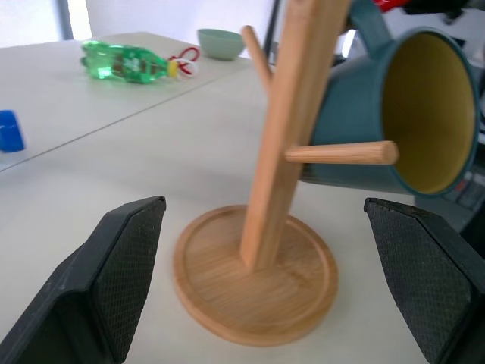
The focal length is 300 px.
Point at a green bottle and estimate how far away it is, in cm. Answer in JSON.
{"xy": [130, 64], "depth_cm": 48.9}
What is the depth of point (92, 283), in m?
0.057
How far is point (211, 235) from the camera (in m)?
0.239
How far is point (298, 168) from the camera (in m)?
0.173
